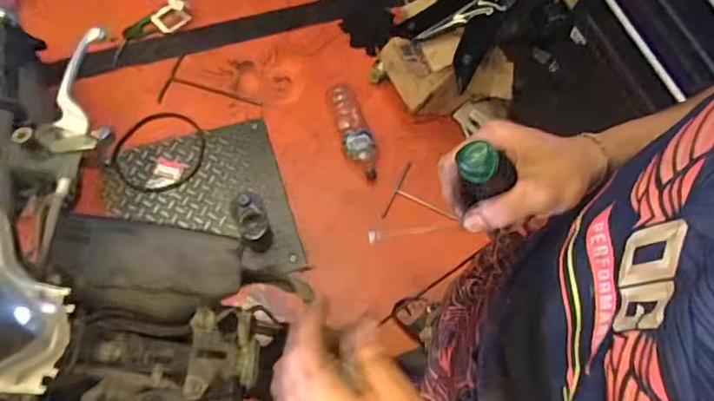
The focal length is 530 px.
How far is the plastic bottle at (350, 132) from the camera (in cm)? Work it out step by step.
Opposite edges: (342, 83), (369, 181)
Actual size ≈ 30.6 cm
Apparent size = √((369 - 342)² + (181 - 83)²) = 102 px
Distance = focal length × actual size / apparent size = 530 × 30.6 / 102 = 159.0 cm
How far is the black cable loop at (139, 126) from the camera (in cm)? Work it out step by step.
Opposite edges: (111, 153), (205, 153)
Actual size ≈ 28.0 cm
Apparent size = 205 - 111 = 94 px
Distance = focal length × actual size / apparent size = 530 × 28.0 / 94 = 157.9 cm
